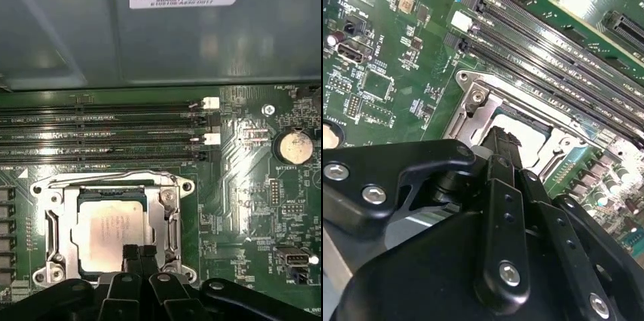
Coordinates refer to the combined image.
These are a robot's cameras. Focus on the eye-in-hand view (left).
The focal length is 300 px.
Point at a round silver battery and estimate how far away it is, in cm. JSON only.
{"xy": [295, 142], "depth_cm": 18.0}
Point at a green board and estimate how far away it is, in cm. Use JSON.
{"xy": [243, 186], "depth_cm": 18.6}
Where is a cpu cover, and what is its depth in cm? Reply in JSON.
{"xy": [171, 212], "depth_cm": 18.1}
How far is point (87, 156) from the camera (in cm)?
18.8
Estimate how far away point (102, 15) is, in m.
0.093
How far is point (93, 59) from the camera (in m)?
0.137
